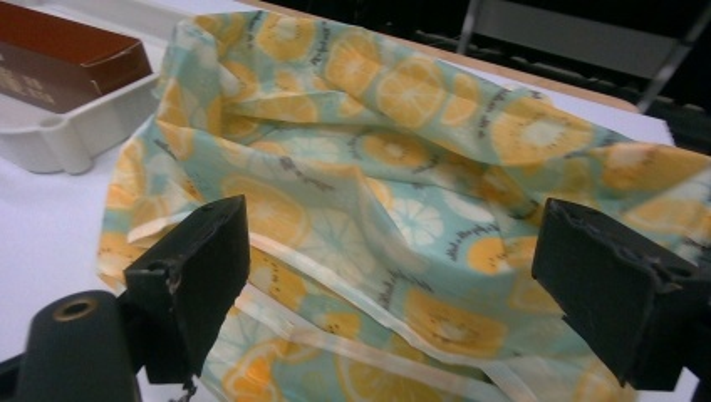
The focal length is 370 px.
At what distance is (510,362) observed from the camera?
144 mm

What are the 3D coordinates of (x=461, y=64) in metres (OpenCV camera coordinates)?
(0.136, -0.173, 0.463)

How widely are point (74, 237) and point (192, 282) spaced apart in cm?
19.2

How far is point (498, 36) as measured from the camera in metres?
1.60

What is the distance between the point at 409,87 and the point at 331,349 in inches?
6.61

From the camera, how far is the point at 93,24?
40.9 cm

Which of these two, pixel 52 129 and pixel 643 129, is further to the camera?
pixel 643 129

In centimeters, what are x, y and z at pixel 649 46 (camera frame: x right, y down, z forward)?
(112.3, -58.9, 137.8)

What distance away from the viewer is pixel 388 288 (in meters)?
0.17

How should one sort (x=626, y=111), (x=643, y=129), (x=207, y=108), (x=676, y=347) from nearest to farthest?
1. (x=676, y=347)
2. (x=207, y=108)
3. (x=643, y=129)
4. (x=626, y=111)

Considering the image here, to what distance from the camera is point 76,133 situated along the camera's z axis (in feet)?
0.75

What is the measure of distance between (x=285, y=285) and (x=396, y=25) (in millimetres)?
2062

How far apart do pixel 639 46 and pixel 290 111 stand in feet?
5.53

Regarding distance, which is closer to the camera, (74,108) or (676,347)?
(676,347)

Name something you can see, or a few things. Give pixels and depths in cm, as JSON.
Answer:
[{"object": "patterned cloth bag", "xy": [403, 168], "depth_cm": 26.1}]

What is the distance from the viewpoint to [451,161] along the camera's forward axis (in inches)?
10.18

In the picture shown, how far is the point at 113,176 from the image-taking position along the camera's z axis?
0.22 metres

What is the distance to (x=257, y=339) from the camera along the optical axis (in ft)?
0.53
